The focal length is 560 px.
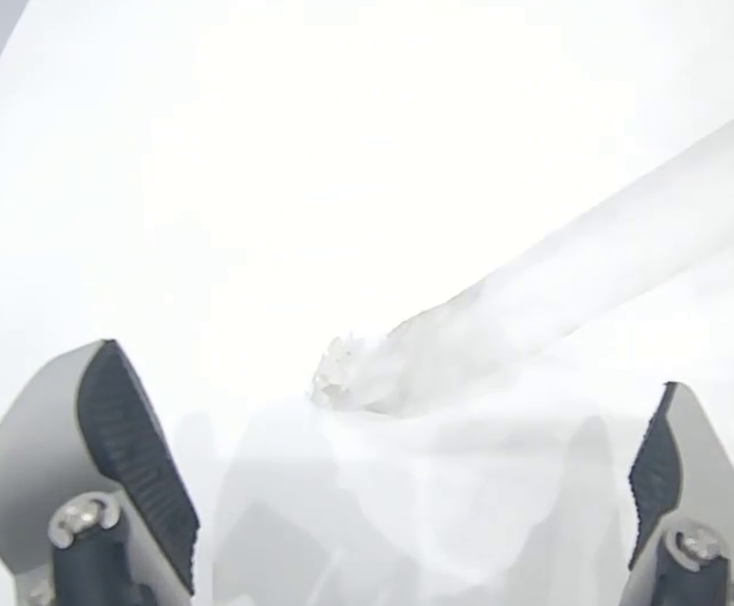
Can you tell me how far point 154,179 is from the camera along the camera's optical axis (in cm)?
22.3

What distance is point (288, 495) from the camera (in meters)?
0.153

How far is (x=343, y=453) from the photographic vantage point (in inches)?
6.17

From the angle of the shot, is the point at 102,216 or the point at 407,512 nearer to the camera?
the point at 407,512

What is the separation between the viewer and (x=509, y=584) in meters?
0.133

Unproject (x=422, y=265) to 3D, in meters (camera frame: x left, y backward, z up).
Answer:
(-0.019, -0.185, 0.012)

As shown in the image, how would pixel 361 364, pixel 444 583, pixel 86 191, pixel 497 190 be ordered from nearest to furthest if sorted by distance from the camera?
pixel 444 583
pixel 361 364
pixel 497 190
pixel 86 191

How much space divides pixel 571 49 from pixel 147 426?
21.4 centimetres

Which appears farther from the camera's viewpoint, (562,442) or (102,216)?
(102,216)

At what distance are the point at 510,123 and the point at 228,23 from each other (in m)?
0.143

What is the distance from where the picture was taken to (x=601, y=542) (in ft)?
0.443

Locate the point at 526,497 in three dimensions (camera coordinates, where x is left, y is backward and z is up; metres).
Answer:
(-0.043, -0.143, -0.053)

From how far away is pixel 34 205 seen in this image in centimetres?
22.6

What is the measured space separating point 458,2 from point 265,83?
0.301 ft

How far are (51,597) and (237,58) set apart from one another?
0.755 feet

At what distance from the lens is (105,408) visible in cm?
9.8

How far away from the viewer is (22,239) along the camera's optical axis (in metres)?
0.217

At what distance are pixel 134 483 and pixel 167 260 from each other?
0.123 m

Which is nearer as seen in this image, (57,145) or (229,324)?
(229,324)

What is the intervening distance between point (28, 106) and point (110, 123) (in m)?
0.047

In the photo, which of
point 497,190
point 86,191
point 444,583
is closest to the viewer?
point 444,583

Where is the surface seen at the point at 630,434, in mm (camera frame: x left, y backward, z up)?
(-74, -148, -36)

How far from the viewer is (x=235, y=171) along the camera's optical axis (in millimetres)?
219
